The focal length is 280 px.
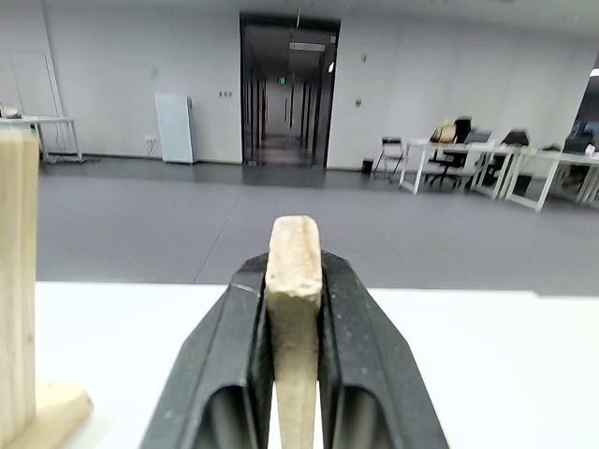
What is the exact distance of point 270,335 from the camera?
0.071 meters

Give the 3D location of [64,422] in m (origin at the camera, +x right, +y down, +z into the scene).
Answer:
(-0.186, 0.144, 0.222)

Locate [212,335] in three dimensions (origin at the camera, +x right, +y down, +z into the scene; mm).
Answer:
(-18, 20, 61)

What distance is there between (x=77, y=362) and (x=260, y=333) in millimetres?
333

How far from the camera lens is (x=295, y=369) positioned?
7.4 cm

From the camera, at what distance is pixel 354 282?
0.245ft

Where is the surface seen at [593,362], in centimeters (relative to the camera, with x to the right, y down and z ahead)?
(35.3, 14.5, 33.1)

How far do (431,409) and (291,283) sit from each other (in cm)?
3.7

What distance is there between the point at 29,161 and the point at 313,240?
19.8cm

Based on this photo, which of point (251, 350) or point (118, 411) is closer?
point (251, 350)

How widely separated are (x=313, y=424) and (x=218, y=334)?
0.152ft

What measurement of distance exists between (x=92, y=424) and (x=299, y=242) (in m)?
0.280

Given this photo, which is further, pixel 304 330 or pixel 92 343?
pixel 92 343

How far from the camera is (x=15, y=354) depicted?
188mm

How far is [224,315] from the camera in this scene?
0.065 metres

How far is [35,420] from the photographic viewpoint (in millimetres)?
214

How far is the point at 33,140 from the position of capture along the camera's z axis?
0.542 ft

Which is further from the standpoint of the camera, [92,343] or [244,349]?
[92,343]

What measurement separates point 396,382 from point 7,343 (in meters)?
0.248

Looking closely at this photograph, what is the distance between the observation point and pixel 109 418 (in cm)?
24.3

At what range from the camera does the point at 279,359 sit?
0.074 metres
